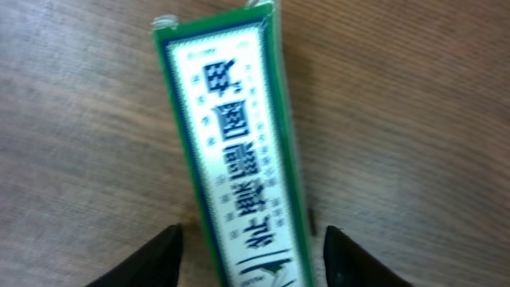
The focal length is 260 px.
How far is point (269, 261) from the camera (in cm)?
7.7
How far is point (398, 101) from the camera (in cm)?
10.1
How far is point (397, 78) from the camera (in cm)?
10.0
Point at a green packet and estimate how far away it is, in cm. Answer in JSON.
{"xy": [220, 50], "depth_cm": 6.7}
